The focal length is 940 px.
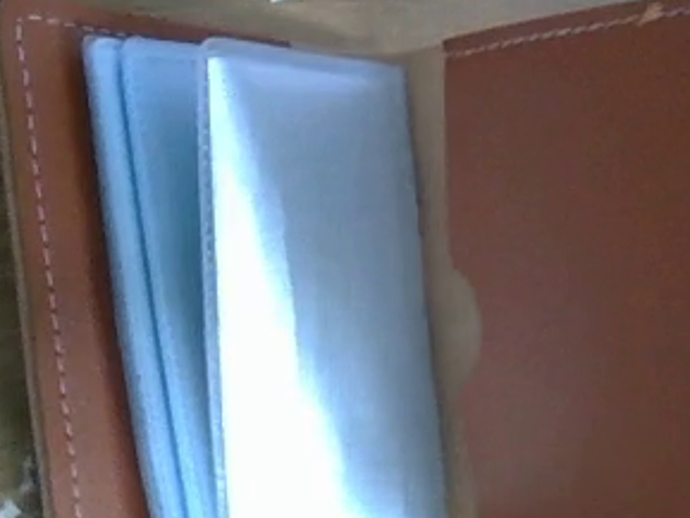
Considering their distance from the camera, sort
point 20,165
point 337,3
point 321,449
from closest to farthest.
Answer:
point 20,165, point 321,449, point 337,3

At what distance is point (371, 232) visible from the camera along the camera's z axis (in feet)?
0.549

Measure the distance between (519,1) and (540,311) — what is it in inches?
3.98

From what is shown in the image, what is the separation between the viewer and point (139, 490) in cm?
14.3

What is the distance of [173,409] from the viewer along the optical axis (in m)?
0.142

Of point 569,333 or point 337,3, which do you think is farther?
point 337,3

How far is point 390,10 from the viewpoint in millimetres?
198

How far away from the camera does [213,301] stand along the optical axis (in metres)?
0.141

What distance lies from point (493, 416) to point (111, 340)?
0.225 feet

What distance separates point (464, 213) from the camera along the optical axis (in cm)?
16.9

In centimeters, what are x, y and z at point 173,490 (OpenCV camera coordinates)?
(-2.5, 3.5, 14.1)

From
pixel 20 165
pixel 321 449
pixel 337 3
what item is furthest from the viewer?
pixel 337 3

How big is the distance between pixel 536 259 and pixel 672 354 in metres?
0.029

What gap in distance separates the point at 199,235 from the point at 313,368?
0.094ft

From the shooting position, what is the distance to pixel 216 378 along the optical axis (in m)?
0.142

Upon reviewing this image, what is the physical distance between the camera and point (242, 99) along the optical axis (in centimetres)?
14.5

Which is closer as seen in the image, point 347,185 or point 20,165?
point 20,165

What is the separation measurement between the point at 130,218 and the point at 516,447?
7.7cm

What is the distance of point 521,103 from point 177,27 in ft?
0.187

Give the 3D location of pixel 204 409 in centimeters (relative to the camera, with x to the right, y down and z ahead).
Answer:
(-2.1, 2.3, 14.3)

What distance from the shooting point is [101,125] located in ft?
0.457

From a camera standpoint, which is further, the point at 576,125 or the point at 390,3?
the point at 390,3

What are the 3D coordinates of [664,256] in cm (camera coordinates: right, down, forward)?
(4.8, 0.0, 13.8)
